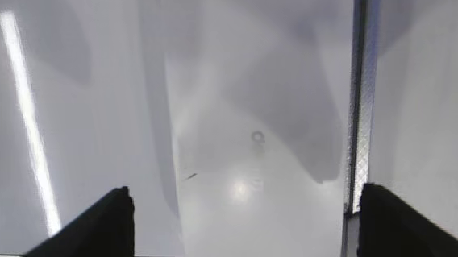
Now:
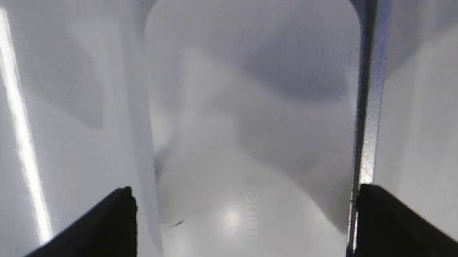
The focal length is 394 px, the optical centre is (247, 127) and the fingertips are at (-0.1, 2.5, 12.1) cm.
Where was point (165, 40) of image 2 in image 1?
[180, 6]
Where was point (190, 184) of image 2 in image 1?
[202, 139]
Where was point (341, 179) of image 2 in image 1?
[337, 147]
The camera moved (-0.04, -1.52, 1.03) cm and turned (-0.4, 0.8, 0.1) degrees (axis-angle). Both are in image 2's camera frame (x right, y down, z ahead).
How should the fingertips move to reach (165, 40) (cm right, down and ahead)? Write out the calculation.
Same point in image 1: (180, 6)
Lens distortion: small
Without the rotation = (180, 6) rotated by (0.4, -0.8, -0.1) degrees = (174, 3)
Parallax in y = 3 - 40 = -37 px
Pixels from centre = 3 - 127 = -124 px
Depth = (focal length * move down - pixels from centre * move ahead) / parallax = (394 * (-1.52) - (-124) * 1.03) / (-37) = (-598.88 - (-127.72)) / (-37) = -471.16 / (-37) = 12.7 cm
Right of the camera = (x - centre x) * depth / focal length = (165 - 247) * 12.7 / 394 = -2.6 cm
Down from the camera = (y - centre y) * depth / focal length = (40 - 127) * 12.7 / 394 = -2.8 cm
From the fingertips = (right, down, depth) - fingertips = (-2.6, -2.8, 12.7) - (-0.1, 2.5, 12.1) = (-2.5, -5.3, 0.6) cm
Between the fingers? no
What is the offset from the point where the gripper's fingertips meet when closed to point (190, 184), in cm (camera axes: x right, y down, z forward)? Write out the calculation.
Same point in image 1: (202, 139)
Lens distortion: small
Without the rotation = (202, 139) rotated by (0.4, -0.8, -0.1) degrees = (196, 136)
Parallax in y = 136 - 184 = -48 px
Pixels from centre = 136 - 127 = 9 px
Depth = (focal length * move down - pixels from centre * move ahead) / parallax = (394 * (-1.52) - 9 * 1.03) / (-48) = (-598.88 - 9.27) / (-48) = -608.15 / (-48) = 12.7 cm
Right of the camera = (x - centre x) * depth / focal length = (190 - 247) * 12.7 / 394 = -1.8 cm
Down from the camera = (y - centre y) * depth / focal length = (184 - 127) * 12.7 / 394 = 1.8 cm
From the fingertips = (right, down, depth) - fingertips = (-1.8, 1.8, 12.7) - (-0.1, 2.5, 12.1) = (-1.7, -0.7, 0.6) cm
Between the fingers? maybe
